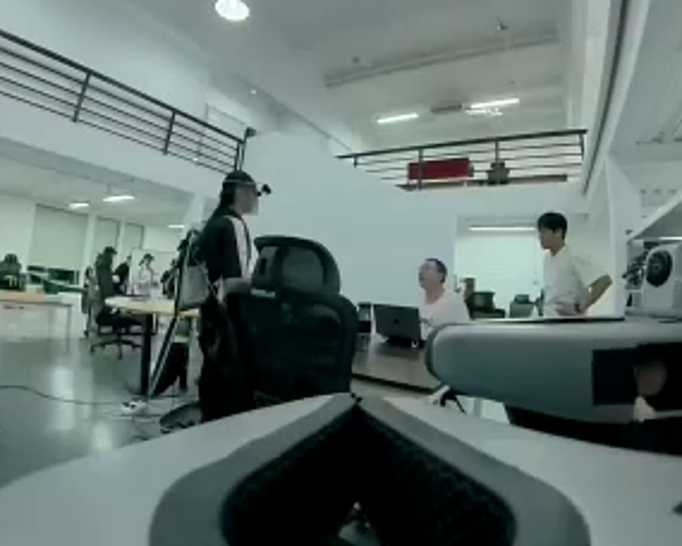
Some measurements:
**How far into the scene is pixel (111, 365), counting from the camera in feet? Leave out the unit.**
11.4

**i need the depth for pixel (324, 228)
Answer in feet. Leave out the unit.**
17.4

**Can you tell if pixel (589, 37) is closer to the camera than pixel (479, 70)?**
yes

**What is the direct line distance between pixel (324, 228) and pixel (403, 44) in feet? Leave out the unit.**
14.2

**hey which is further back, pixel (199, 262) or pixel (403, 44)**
pixel (403, 44)

